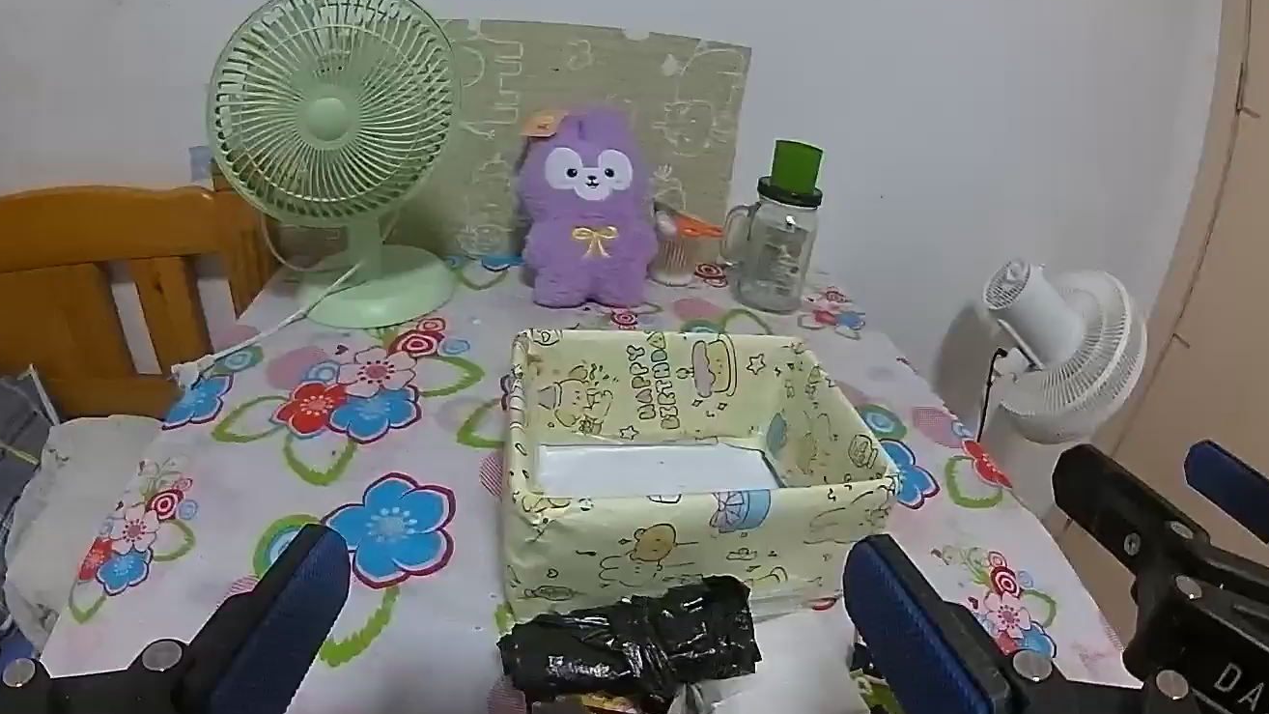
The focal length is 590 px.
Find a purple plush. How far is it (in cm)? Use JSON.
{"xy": [583, 212], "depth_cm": 58.8}
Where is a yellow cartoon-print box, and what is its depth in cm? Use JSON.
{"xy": [690, 535], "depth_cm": 25.7}
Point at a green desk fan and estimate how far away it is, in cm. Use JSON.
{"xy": [332, 149], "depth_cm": 41.5}
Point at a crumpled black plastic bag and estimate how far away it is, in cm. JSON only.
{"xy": [636, 637], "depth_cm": 23.6}
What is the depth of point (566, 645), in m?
0.235
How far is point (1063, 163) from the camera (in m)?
0.724
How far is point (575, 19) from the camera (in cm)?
58.5
